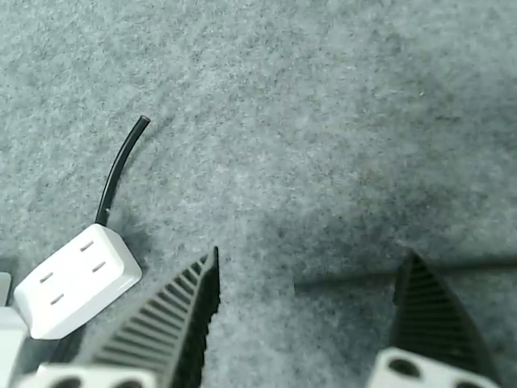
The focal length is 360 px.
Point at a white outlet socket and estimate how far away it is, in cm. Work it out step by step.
Pixel: (77, 279)
Opposite edges: (51, 255), (96, 313)
Size in pixels = √((96 - 51)² + (313 - 255)²) = 73 px
Real size ≈ 3.0 cm
Depth = focal length × real size / size in pixels = 360 × 3.0 / 73 = 14.8 cm
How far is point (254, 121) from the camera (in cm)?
16.3
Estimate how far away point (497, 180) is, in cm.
13.1
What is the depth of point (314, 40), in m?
0.165
